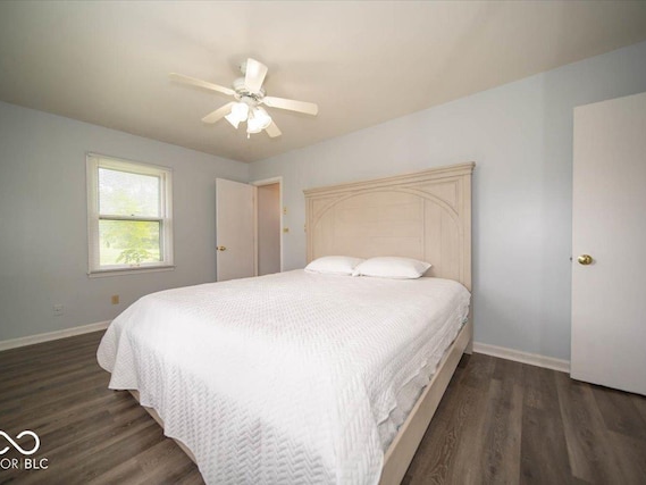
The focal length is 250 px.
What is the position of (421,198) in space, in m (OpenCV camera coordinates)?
(1.00, -0.45, 2.58)

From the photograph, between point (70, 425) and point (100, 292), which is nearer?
point (70, 425)

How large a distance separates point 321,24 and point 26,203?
325 centimetres

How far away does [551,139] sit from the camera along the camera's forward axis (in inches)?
80.1

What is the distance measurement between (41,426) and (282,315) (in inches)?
59.9

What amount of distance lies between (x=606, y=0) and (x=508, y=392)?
94.7 inches

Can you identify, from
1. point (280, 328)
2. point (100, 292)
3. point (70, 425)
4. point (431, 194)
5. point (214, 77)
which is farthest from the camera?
point (100, 292)

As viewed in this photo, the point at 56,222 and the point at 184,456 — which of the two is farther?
the point at 56,222

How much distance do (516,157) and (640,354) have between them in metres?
1.60

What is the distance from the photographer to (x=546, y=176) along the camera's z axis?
205 centimetres

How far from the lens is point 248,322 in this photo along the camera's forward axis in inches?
45.8

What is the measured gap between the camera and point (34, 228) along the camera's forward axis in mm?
2577

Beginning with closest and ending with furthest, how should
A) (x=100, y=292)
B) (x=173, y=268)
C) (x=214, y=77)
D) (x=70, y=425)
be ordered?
(x=70, y=425) < (x=214, y=77) < (x=100, y=292) < (x=173, y=268)

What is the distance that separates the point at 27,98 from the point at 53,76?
25.3 inches

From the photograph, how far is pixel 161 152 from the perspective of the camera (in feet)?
11.3

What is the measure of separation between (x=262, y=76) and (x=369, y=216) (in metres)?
1.77

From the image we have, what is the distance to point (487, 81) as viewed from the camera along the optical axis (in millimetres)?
2158

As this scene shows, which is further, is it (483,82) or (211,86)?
(483,82)

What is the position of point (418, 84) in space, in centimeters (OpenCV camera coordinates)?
(82, -136, 219)

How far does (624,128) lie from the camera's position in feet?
5.54

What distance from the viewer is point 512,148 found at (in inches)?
86.0

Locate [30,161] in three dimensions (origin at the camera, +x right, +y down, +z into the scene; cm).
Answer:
(-294, -81, 255)

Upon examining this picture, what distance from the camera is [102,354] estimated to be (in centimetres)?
173
